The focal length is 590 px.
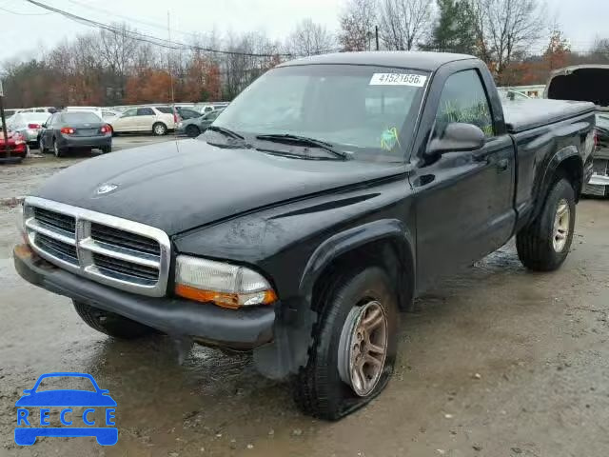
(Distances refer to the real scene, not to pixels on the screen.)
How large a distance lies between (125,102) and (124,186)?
63261 mm

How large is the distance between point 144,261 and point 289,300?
673 millimetres

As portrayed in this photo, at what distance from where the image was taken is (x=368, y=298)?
3.17 metres

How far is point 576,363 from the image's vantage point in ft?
12.5

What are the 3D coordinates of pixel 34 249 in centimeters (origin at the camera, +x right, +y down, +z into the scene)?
(-150, 12, 330)

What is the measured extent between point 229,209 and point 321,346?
2.63ft

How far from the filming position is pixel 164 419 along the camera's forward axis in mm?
3182

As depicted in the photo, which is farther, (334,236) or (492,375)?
(492,375)

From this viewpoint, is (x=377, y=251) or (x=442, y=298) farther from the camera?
(x=442, y=298)

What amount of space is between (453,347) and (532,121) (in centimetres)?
207

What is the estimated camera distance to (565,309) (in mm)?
4754

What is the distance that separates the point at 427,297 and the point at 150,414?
267cm

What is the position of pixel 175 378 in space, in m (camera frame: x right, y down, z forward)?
(-0.79, 0.92, 3.66)

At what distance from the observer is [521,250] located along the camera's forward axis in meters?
5.56

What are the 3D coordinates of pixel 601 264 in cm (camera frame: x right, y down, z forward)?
(298, 36, 595)

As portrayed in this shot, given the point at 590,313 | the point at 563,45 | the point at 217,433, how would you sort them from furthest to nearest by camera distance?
the point at 563,45 > the point at 590,313 > the point at 217,433

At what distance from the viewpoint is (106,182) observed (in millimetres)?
3068

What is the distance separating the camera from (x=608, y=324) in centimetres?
444

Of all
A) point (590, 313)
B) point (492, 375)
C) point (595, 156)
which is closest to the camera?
point (492, 375)

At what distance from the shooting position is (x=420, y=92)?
3727 mm

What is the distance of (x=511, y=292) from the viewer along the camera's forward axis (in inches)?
204

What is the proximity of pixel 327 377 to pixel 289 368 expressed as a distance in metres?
0.28

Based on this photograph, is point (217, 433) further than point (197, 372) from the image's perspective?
No
